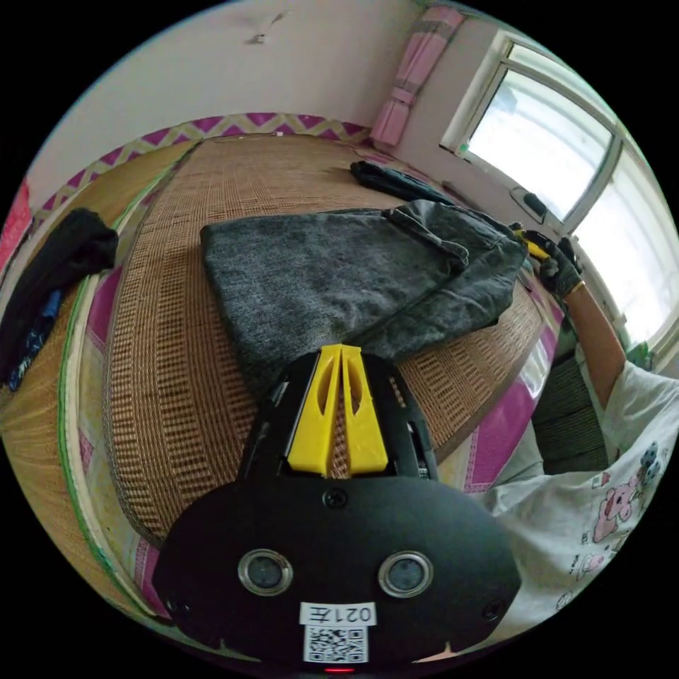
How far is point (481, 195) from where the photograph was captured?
98.6cm

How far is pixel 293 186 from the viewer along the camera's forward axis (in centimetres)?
43.7

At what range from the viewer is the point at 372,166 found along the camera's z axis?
52.7 centimetres

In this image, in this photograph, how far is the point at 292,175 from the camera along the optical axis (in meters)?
0.490

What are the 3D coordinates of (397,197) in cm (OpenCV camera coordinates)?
(17.8, -49.3, 55.1)

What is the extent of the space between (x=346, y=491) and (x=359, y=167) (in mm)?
815

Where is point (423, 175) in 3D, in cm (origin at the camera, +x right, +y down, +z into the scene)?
(63.8, -136.5, 118.6)

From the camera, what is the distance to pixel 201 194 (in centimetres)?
34.0

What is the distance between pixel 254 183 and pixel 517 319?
78.3cm

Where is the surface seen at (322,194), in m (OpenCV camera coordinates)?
(-0.057, -0.392, 0.436)

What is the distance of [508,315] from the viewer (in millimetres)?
383

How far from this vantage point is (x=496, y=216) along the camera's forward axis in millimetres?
958

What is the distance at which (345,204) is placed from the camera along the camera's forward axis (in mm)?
426

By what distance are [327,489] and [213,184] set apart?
69.4cm

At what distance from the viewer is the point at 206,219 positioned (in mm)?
290
